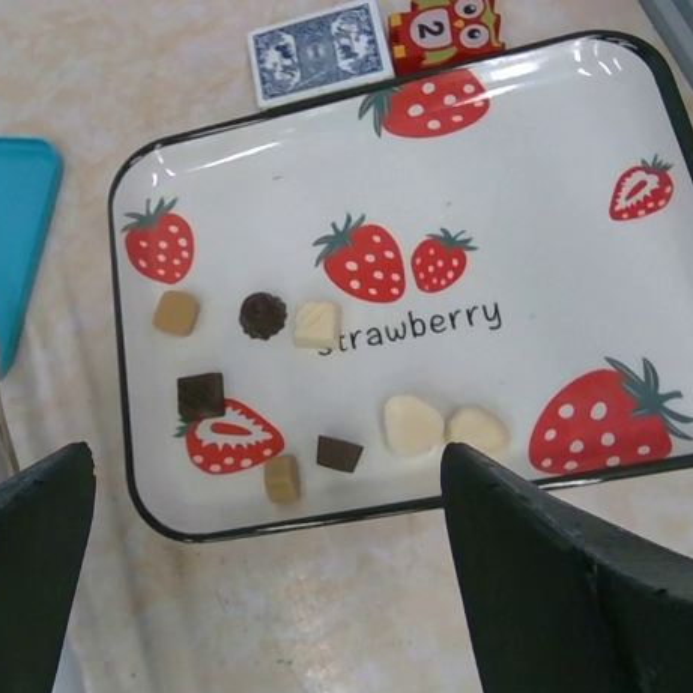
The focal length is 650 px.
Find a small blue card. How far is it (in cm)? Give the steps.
Position in the image: (322, 53)
Edges: (253, 68), (386, 36)
Span in the image = sqrt((386 - 253)^2 + (68 - 36)^2) = 137 px
Real span ≈ 9.0 cm
Distance = focal length * real span / span in the image = 650 * 9.0 / 137 = 42.7 cm
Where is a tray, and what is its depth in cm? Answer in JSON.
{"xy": [600, 278], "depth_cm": 37.0}
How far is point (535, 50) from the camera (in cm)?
40.0
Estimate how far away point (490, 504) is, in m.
0.115
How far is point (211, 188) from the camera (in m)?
0.436
